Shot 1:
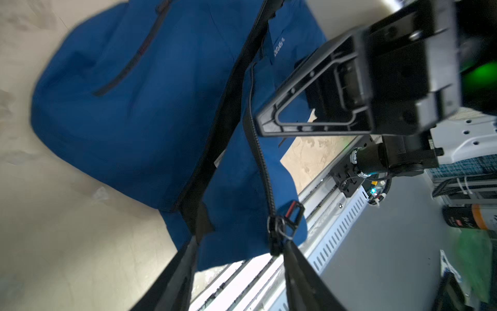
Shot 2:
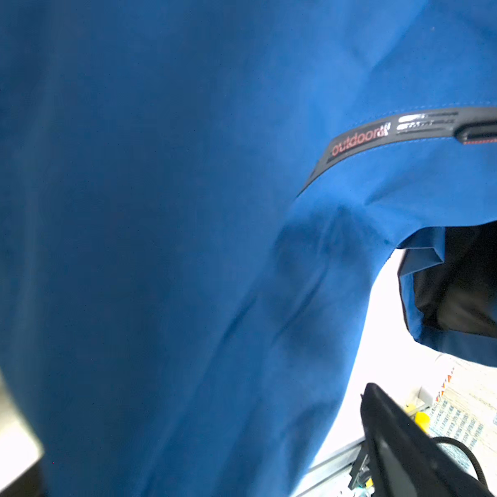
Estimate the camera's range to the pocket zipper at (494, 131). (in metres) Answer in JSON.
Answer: {"estimate_m": 0.125}
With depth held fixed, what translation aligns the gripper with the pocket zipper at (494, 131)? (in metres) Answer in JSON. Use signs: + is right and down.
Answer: {"right_m": 0.112, "down_m": -0.073}
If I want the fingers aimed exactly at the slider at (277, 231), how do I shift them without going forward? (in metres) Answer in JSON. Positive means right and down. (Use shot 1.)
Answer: {"right_m": 0.022, "down_m": -0.008}
